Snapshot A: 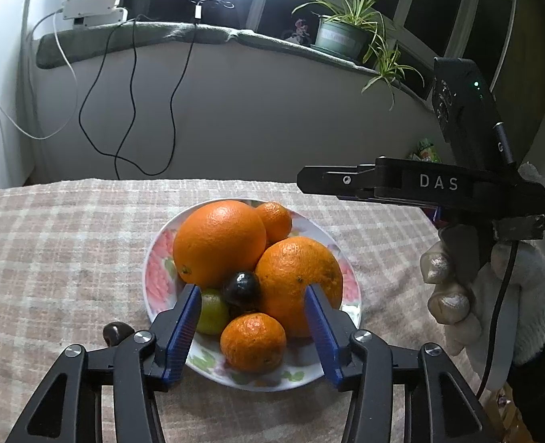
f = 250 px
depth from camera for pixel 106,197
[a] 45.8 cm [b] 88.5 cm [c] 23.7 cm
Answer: c
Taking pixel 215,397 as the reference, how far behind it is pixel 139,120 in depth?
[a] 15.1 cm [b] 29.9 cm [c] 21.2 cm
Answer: b
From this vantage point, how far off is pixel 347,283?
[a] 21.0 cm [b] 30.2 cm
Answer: a
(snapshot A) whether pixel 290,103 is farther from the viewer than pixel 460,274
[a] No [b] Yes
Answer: b
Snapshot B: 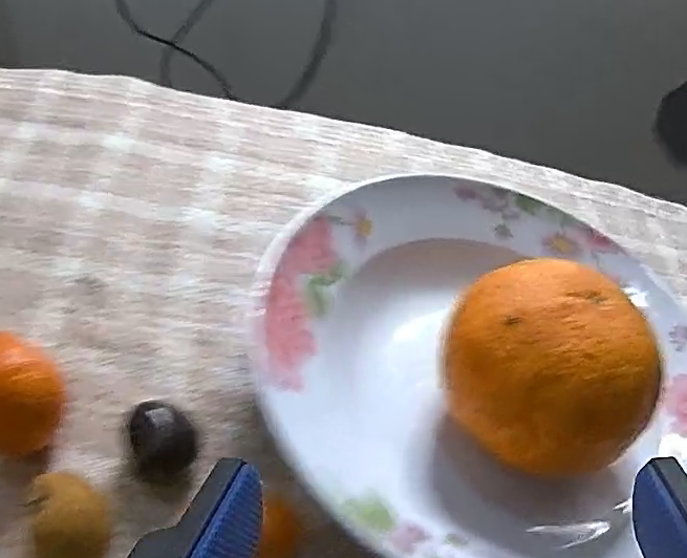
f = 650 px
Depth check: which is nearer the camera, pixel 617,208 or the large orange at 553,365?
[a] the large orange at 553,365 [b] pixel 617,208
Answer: a
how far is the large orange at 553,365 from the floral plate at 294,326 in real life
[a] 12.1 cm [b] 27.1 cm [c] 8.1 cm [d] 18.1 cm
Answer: c
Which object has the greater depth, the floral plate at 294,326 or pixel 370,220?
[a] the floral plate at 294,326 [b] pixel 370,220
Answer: b
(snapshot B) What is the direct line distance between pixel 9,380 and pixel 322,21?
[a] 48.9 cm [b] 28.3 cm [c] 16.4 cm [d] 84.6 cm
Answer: a
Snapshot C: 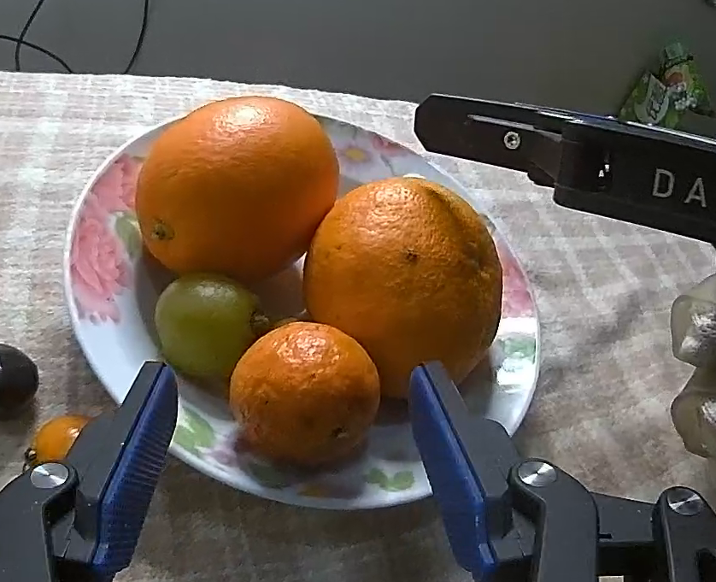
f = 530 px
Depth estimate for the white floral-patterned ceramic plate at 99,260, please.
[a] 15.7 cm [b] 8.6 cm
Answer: a
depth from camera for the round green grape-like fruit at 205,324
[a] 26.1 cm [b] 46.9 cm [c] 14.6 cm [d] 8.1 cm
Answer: c
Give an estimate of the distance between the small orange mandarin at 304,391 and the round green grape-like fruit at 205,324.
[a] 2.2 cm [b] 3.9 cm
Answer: b
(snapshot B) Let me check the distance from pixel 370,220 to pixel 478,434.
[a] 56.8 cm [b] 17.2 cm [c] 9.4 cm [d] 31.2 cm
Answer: c
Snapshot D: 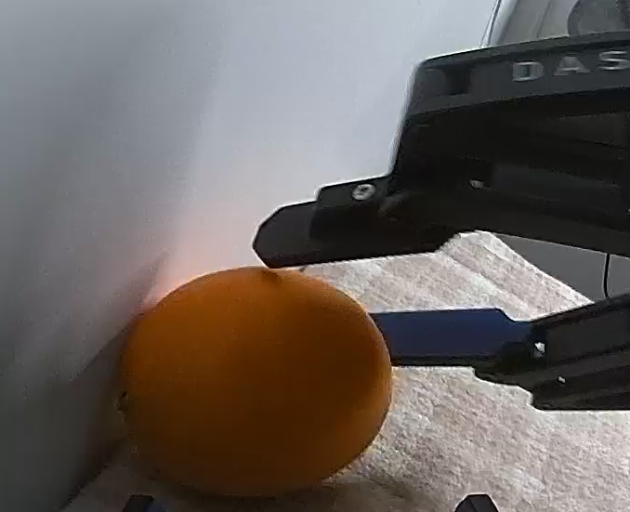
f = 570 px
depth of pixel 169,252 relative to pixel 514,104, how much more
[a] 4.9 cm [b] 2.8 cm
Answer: a
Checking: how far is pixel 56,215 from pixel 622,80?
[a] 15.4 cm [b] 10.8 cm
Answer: b
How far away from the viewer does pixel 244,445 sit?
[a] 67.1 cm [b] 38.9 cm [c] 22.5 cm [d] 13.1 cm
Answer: d
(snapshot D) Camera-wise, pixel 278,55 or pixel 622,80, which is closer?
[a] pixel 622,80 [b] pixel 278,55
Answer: a
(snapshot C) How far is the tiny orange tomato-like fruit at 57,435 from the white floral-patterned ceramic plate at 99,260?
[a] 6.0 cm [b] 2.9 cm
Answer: a
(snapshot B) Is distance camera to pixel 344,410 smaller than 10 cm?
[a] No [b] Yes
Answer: a
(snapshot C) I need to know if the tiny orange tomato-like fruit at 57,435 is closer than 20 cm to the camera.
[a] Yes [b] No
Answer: a
